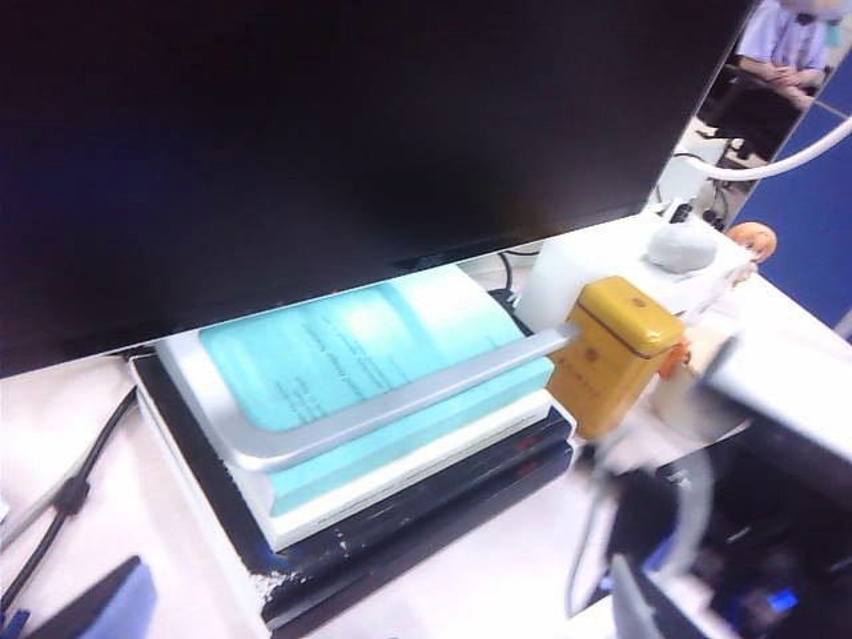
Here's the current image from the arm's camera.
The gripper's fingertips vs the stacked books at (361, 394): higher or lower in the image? lower
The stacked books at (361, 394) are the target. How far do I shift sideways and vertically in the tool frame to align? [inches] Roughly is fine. left 2 and down 6
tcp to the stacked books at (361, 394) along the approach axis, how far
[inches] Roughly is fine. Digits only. 11
